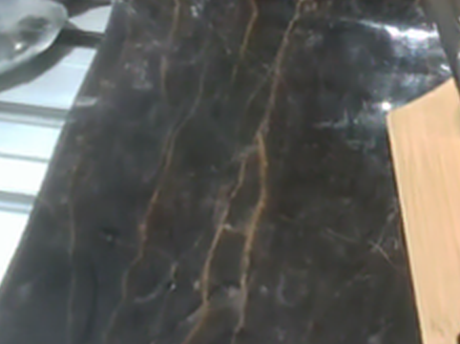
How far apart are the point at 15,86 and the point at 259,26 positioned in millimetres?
116

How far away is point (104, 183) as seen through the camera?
17.13 inches

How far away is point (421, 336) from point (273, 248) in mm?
73

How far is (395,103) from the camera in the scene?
1.394ft

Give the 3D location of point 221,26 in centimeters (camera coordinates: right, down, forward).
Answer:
(-0.4, -7.0, 46.4)

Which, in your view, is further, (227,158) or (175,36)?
(175,36)

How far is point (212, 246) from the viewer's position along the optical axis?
409 mm

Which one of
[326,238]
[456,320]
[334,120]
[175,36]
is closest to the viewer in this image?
[456,320]

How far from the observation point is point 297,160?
42.1cm

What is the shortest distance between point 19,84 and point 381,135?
172mm

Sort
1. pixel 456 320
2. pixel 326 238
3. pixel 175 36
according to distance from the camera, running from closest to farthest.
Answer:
pixel 456 320 → pixel 326 238 → pixel 175 36

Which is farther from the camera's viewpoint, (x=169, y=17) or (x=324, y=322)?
(x=169, y=17)

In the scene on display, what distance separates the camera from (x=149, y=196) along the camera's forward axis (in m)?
0.427

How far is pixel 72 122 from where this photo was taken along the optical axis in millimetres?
454

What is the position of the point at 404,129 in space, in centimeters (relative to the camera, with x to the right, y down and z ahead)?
(7.6, -1.9, 41.3)

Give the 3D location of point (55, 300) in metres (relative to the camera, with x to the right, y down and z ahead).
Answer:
(-0.069, 0.052, 0.412)

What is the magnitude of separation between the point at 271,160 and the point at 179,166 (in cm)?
4.1

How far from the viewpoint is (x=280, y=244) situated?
1.323 ft

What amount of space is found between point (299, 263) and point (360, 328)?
0.038m

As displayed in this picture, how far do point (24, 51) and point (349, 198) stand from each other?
167 mm

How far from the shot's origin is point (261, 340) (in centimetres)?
38.5

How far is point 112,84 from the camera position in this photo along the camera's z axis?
1.509 ft

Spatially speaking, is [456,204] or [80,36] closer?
[456,204]
